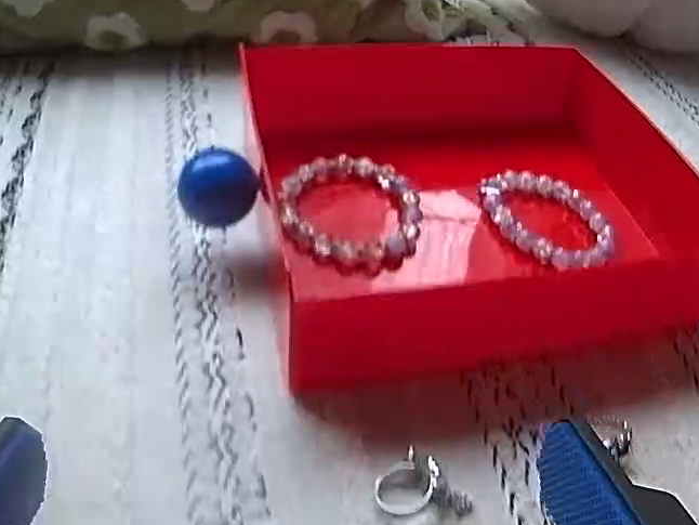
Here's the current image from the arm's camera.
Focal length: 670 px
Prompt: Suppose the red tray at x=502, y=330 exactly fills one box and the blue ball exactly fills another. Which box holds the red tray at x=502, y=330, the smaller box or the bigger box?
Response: The bigger box

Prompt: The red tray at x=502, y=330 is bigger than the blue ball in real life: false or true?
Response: True

